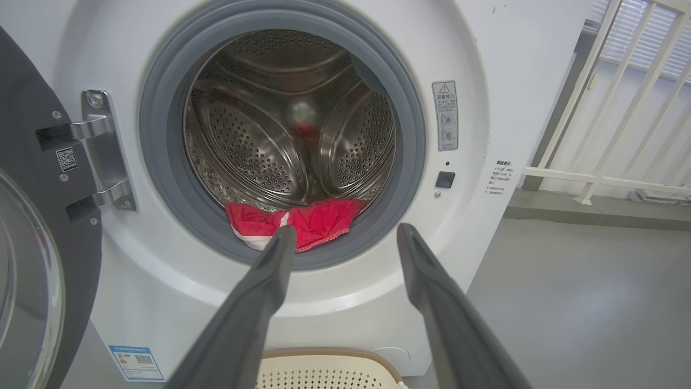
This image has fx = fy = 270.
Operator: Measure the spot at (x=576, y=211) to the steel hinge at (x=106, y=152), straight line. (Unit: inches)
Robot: approx. 68.7 in
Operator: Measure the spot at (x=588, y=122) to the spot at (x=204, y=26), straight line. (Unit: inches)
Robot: approx. 67.2 in
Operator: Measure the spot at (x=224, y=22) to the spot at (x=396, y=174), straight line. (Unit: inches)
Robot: approx. 9.7 in
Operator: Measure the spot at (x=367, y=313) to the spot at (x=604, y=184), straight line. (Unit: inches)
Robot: approx. 69.1 in
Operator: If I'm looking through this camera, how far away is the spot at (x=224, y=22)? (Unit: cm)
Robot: approx. 23.3 cm
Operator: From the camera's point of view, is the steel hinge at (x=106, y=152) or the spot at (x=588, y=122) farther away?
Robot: the spot at (x=588, y=122)
